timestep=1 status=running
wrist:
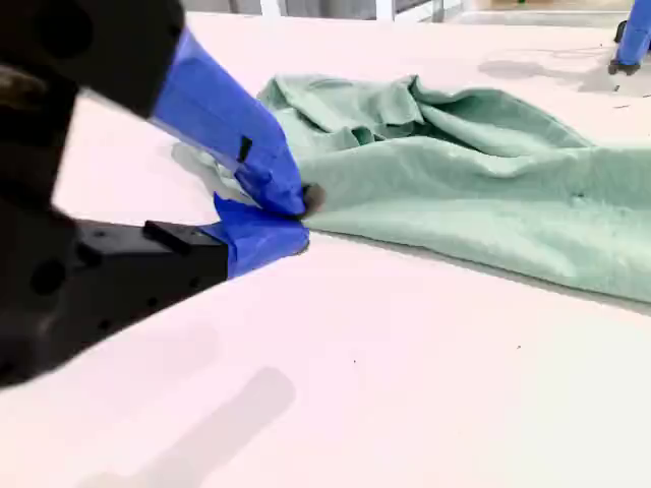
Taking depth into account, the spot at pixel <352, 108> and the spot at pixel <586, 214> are 2.9 inches apart.
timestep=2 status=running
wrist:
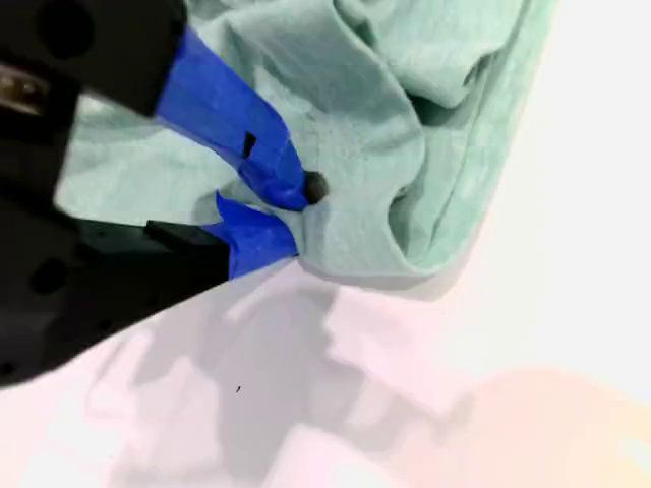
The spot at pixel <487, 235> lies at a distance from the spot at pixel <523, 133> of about 1.2 inches.
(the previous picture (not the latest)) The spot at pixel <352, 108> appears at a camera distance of 5.1 inches.
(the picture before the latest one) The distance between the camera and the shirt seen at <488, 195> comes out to 3.6 inches.
